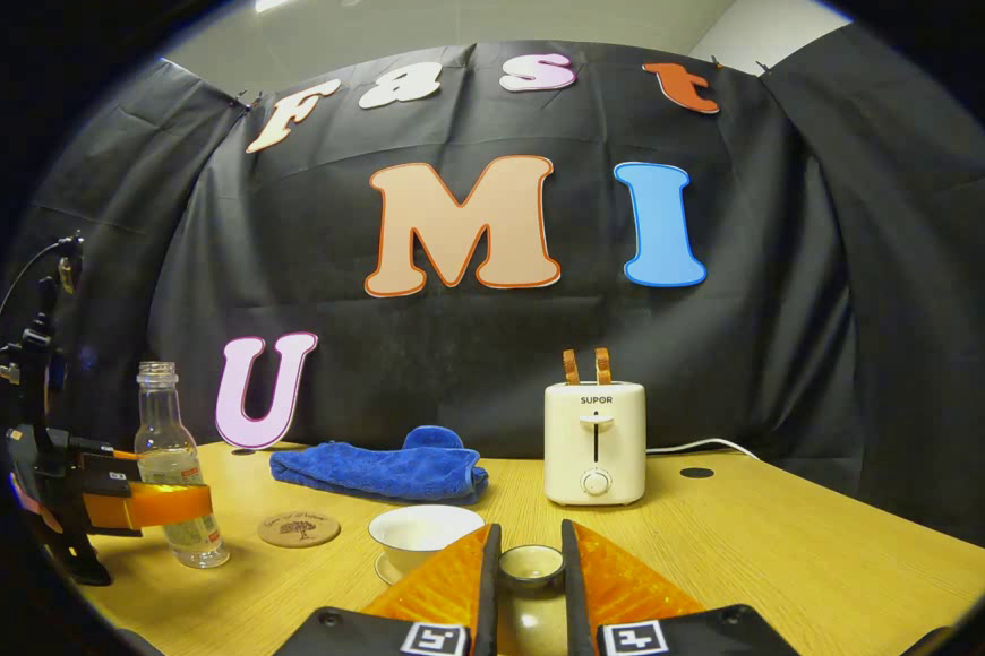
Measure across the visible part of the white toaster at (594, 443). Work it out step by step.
Real size: about 12.5 cm
Endpoints: (544, 443), (644, 443)
Size in the image = 644 - 544 = 100 px
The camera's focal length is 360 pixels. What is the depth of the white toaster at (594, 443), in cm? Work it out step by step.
Distance = focal length * real size / size in the image = 360 * 12.5 / 100 = 45.0 cm
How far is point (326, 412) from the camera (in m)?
0.700
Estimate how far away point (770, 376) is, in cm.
60.6
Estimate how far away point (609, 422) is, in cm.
41.4
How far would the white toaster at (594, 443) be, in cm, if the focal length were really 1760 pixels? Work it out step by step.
Distance = focal length * real size / size in the image = 1760 * 12.5 / 100 = 220.0 cm
